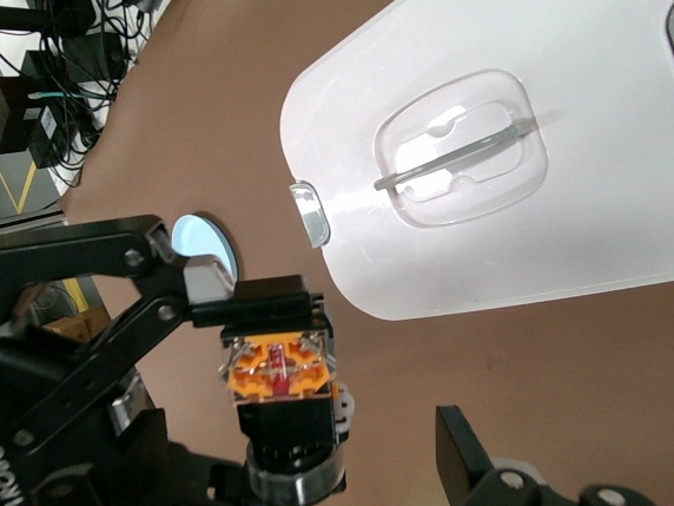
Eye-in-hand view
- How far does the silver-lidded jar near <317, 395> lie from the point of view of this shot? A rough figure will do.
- not in this picture
